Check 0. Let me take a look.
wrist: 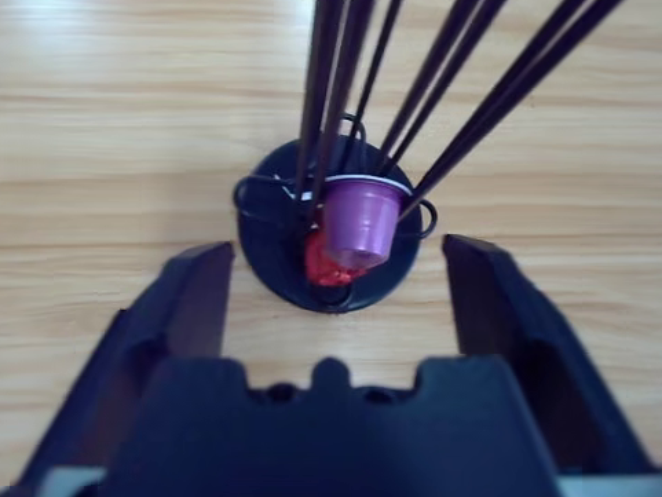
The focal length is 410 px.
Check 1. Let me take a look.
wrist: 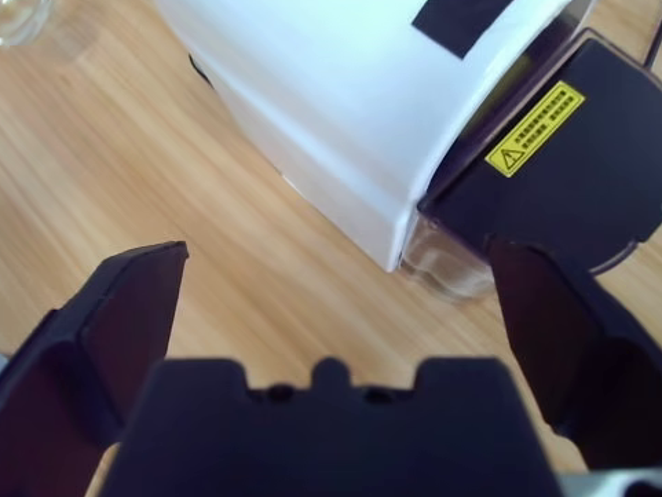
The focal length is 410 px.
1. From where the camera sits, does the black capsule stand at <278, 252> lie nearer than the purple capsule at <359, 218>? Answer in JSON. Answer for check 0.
{"value": false}
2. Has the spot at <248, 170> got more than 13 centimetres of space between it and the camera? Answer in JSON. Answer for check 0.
{"value": true}
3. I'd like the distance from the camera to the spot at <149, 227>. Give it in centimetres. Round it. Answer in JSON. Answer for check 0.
{"value_cm": 24}
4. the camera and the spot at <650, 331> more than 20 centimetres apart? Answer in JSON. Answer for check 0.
{"value": true}
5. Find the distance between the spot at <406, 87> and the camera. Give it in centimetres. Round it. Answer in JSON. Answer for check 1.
{"value_cm": 13}
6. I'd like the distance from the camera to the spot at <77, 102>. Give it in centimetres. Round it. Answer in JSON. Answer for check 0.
{"value_cm": 25}
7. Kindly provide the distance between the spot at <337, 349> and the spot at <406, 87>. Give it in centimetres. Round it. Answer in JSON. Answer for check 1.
{"value_cm": 23}
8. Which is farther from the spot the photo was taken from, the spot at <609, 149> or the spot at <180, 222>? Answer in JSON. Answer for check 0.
{"value": "spot at <609, 149>"}
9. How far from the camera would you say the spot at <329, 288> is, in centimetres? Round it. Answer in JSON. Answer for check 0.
{"value_cm": 23}
